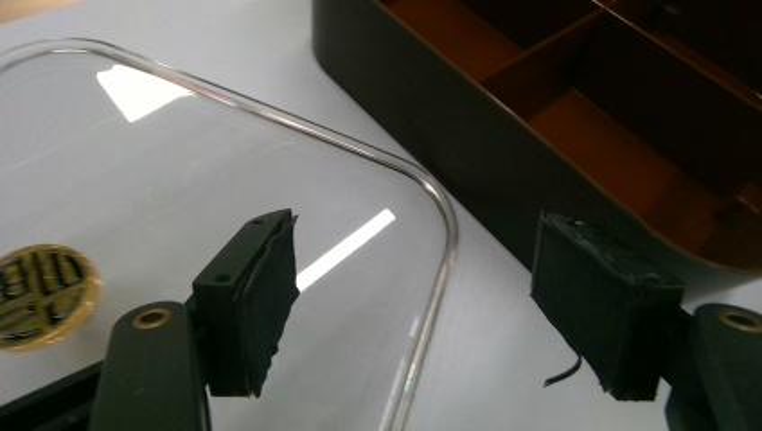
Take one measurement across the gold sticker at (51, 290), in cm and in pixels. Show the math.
Physical size ≈ 3.1 cm
Edges: (51, 245), (51, 343)
Size in the image = 343 - 245 = 98 px
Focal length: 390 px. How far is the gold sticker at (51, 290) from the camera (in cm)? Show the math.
Distance from the camera = focal length · physical size / size in the image = 390 · 3.1 / 98 = 12.3 cm
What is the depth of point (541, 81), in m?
0.22
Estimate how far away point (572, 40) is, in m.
0.21
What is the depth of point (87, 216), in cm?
16.8
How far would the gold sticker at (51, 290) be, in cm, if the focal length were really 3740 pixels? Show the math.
Distance from the camera = focal length · physical size / size in the image = 3740 · 3.1 / 98 = 118.3 cm
